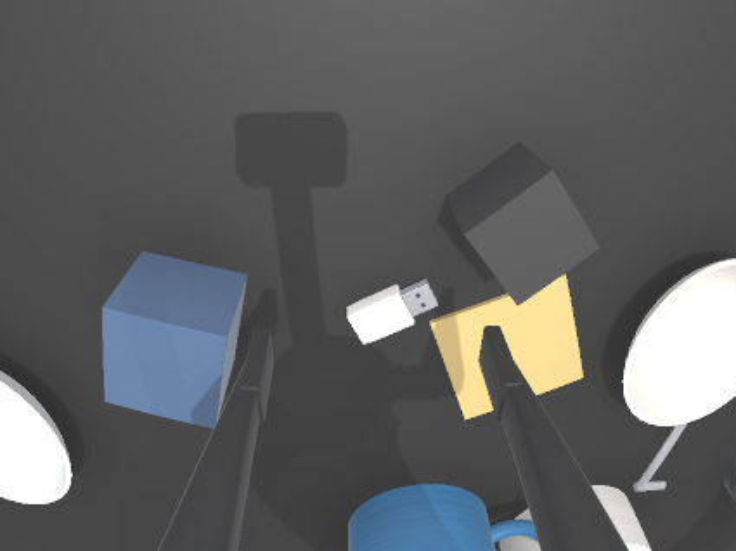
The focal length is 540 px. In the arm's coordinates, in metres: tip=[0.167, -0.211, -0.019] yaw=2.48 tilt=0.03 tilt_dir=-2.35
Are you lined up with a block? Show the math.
Block: at (522, 222)
Spot straight below the gripper: (370, 268)
Error right in the image ~ 0.049 m
Error up in the image ~ 0.036 m
Image right, in the arm's axes = (cos(yaw), sin(yaw)) = (cos(2.48), sin(2.48)) = (-0.789, 0.614)
Image up, in the arm's axes = (-sin(yaw), cos(yaw)) = (-0.614, -0.789)
Move = error right * image right + error up * image up = 0.049 * (-0.789, 0.614) + 0.036 * (-0.614, -0.789) = (-0.061, 0.002) m
New position = tip + move = (0.167, -0.211) + (-0.061, 0.002) = (0.106, -0.209) m
Distance to move = sqrt((-0.061)**2 + 0.002**2) = 0.061 m
Lined up (within 0.02 m)? 0.061 >= 0.02, so no
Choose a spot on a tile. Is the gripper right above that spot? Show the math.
Tile: at (529, 337)
Spot straight below the gripper: (370, 268)
Error right in the image ~ 0.074 m
Error up in the image ~ -0.035 m
Image right, in the arm's axes = (cos(yaw), sin(yaw)) = (cos(2.48), sin(2.48)) = (-0.789, 0.614)
Image up, in the arm's axes = (-sin(yaw), cos(yaw)) = (-0.614, -0.789)
Move = error right * image right + error up * image up = 0.074 * (-0.789, 0.614) + (-0.035) * (-0.614, -0.789) = (-0.037, 0.073) m
New position = tip + move = (0.167, -0.211) + (-0.037, 0.073) = (0.130, -0.138) m
Distance to move = sqrt((-0.037)**2 + 0.073**2) = 0.082 m
Lined up (within 0.02 m)? 0.082 >= 0.02, so no
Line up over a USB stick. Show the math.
USB stick: at (390, 311)
Spot straight below the gripper: (370, 268)
Error right in the image ~ 0.009 m
Error up in the image ~ -0.015 m
Image right, in the arm's axes = (cos(yaw), sin(yaw)) = (cos(2.48), sin(2.48)) = (-0.789, 0.614)
Image up, in the arm's axes = (-sin(yaw), cos(yaw)) = (-0.614, -0.789)
Move = error right * image right + error up * image up = 0.009 * (-0.789, 0.614) + (-0.015) * (-0.614, -0.789) = (0.002, 0.017) m
New position = tip + move = (0.167, -0.211) + (0.002, 0.017) = (0.169, -0.194) m
Distance to move = sqrt(0.002**2 + 0.017**2) = 0.017 m
Lined up to begin with (within 0.02 m)? 0.017 < 0.02, so yes
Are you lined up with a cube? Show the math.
Cube: at (172, 338)
Spot straight below the gripper: (370, 268)
Error right in the image ~ -0.071 m
Error up in the image ~ -0.003 m
Image right, in the arm's axes = (cos(yaw), sin(yaw)) = (cos(2.48), sin(2.48)) = (-0.789, 0.614)
Image up, in the arm's axes = (-sin(yaw), cos(yaw)) = (-0.614, -0.789)
Move = error right * image right + error up * image up = -0.071 * (-0.789, 0.614) + (-0.003) * (-0.614, -0.789) = (0.058, -0.041) m
New position = tip + move = (0.167, -0.211) + (0.058, -0.041) = (0.225, -0.252) m
Distance to move = sqrt(0.058**2 + (-0.041)**2) = 0.071 m
Lined up (within 0.02 m)? 0.071 >= 0.02, so no
